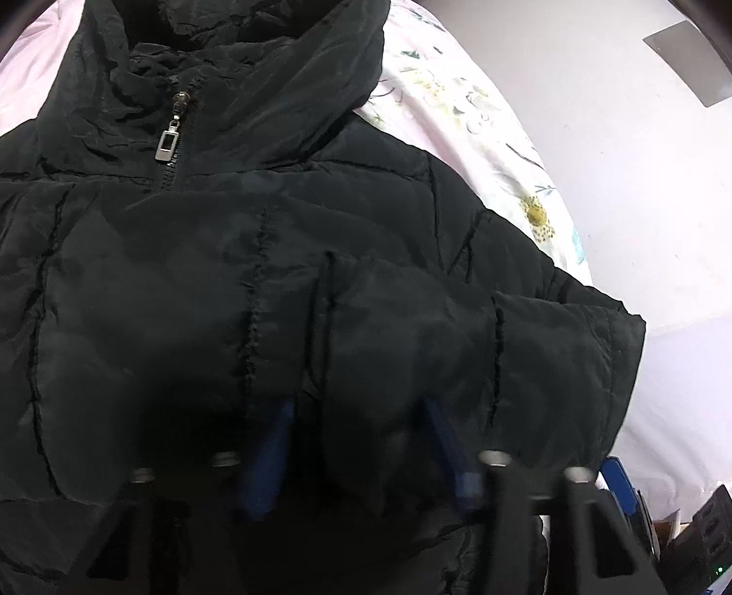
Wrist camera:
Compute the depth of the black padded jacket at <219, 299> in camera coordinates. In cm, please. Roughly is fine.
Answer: 10 cm
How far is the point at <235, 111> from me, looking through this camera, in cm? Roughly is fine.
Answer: 12 cm
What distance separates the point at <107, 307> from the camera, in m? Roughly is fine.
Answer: 0.08 m
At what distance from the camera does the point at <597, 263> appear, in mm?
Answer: 815 mm
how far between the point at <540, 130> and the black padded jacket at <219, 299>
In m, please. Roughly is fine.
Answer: 1.32 m
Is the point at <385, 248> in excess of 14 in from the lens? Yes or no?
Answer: no
